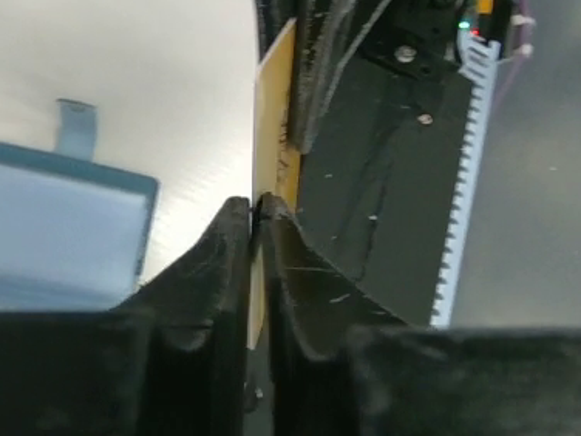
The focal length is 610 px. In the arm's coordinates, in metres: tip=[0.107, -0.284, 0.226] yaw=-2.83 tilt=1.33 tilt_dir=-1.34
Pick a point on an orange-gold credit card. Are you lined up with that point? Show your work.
Orange-gold credit card: pixel (277, 156)
Spot straight below the gripper: (138, 325)
Offset right in the image ≈ 0.006 m
Offset up in the image ≈ 0.014 m
Image right, in the arm's axes = (cos(yaw), sin(yaw)) = (cos(-2.83), sin(-2.83)) = (-0.952, -0.307)
Image up, in the arm's axes = (-sin(yaw), cos(yaw)) = (0.307, -0.952)
Move = offset right × image right + offset up × image up = 0.006 × (-0.952, -0.307) + 0.014 × (0.307, -0.952) = (-0.001, -0.015) m
Target = tip + move = (0.107, -0.284) + (-0.001, -0.015) = (0.106, -0.299) m
Distance to move = √((-0.001)² + (-0.015)²) = 0.015 m
Lined up (within 0.02 m)? 0.015 < 0.02, so yes
